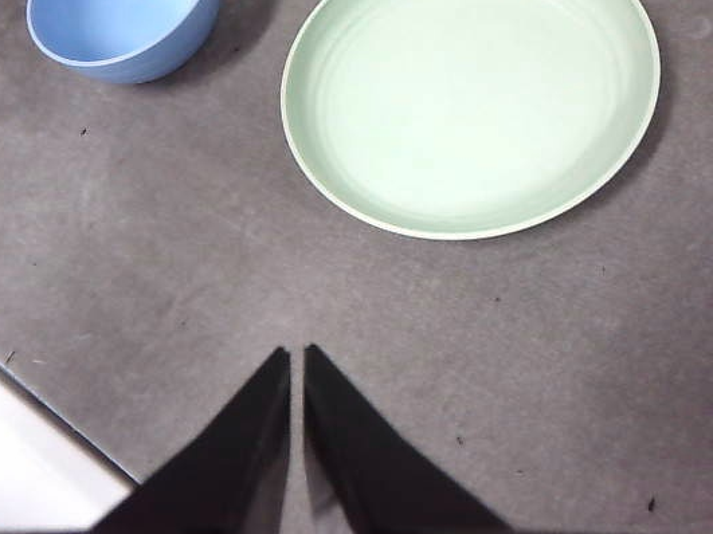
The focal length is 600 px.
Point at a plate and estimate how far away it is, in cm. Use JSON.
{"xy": [469, 87], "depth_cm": 35.0}
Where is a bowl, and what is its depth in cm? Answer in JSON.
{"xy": [124, 2], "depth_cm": 45.1}
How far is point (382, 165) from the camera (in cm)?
34.5
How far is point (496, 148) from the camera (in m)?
0.331
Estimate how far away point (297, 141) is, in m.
0.347
